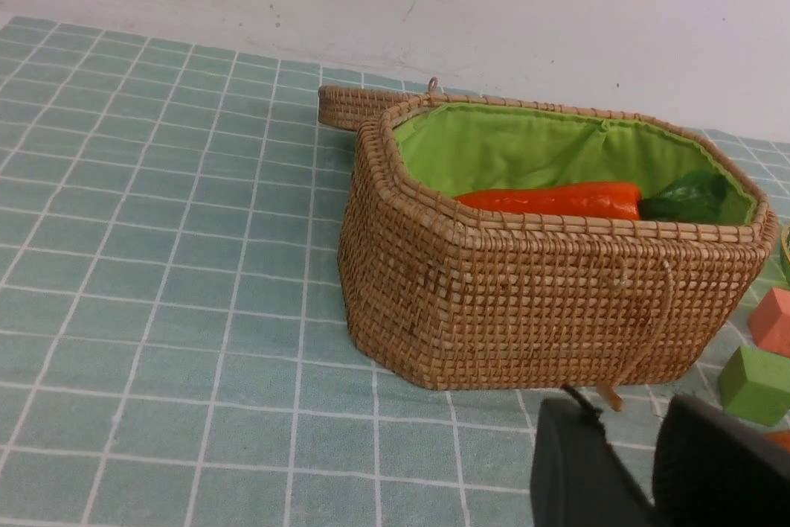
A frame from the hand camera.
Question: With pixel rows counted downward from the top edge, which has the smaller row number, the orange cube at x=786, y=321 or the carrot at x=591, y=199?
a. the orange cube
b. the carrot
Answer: b

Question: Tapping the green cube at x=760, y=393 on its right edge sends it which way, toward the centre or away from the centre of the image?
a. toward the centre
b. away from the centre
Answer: a

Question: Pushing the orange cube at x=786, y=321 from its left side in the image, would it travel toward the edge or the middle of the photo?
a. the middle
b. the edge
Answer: b

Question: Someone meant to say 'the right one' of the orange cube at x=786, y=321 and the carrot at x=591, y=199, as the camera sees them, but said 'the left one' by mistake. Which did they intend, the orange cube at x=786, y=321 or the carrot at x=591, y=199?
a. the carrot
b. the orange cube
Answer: b

